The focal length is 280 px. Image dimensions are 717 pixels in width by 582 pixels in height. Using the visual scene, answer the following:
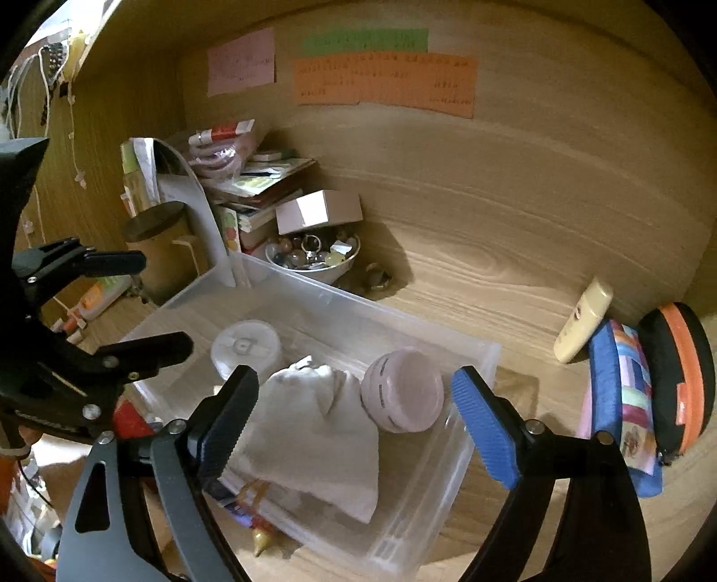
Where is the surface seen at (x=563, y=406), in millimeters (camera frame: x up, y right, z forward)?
(-108, 208, 202)

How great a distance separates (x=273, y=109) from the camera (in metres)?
0.28

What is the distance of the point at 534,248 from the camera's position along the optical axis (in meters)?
0.24

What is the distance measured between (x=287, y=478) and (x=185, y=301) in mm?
182

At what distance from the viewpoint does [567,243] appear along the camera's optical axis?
21.6 cm

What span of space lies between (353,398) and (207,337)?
7.39 inches

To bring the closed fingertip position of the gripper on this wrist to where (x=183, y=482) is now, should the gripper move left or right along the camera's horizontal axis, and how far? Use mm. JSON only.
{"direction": "left", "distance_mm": 43}

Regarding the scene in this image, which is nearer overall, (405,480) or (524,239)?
(405,480)

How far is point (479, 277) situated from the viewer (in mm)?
294

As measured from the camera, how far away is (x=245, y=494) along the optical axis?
3.94 inches

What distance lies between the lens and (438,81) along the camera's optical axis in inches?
7.55

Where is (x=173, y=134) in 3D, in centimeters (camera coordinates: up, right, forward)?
(28.6, -31.6, 34.3)

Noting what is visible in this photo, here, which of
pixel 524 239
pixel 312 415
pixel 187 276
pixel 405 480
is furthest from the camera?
pixel 187 276

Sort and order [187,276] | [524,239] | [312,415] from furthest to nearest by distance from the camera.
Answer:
1. [187,276]
2. [524,239]
3. [312,415]

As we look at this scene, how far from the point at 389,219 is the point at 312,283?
138 mm

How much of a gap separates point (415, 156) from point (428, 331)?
0.18 m

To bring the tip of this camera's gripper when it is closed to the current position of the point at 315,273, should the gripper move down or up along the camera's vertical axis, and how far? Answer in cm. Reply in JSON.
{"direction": "up", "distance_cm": 6.1}

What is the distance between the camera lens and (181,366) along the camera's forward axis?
239mm

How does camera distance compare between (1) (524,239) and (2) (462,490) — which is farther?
(1) (524,239)

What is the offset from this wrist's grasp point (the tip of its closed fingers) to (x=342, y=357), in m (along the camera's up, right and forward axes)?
(-0.019, -0.013, 0.125)

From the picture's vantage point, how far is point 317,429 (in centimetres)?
14.4

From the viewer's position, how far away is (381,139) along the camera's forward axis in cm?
25.7

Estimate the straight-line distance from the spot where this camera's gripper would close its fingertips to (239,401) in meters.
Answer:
0.06

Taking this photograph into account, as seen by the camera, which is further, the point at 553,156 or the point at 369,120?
the point at 369,120

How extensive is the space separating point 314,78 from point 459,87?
0.528 ft

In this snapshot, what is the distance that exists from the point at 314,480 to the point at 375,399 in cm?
6.7

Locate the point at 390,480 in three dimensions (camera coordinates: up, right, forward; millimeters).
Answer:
(-133, 26, 170)
